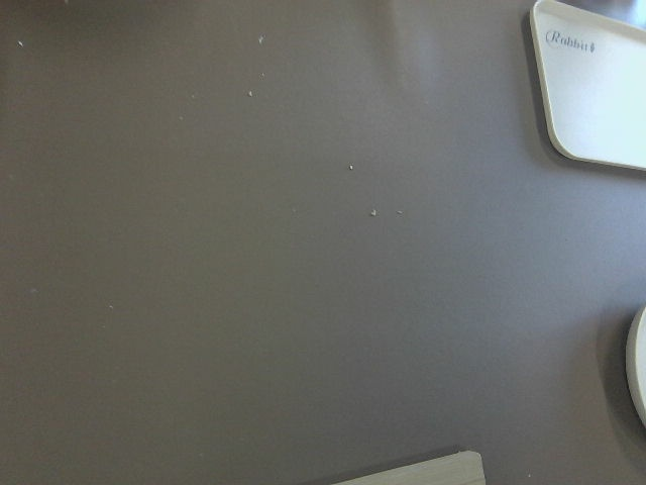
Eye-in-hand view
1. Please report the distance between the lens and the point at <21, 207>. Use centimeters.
32.7 centimeters
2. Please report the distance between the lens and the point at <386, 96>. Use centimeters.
46.7 centimeters
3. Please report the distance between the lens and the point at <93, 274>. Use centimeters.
33.3 centimeters
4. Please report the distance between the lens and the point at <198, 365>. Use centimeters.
34.4 centimeters
